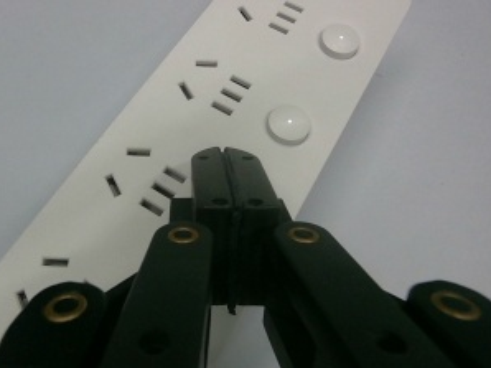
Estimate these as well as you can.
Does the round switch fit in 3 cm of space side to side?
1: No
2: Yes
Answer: 2
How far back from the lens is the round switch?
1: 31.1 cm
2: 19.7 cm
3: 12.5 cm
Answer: 3
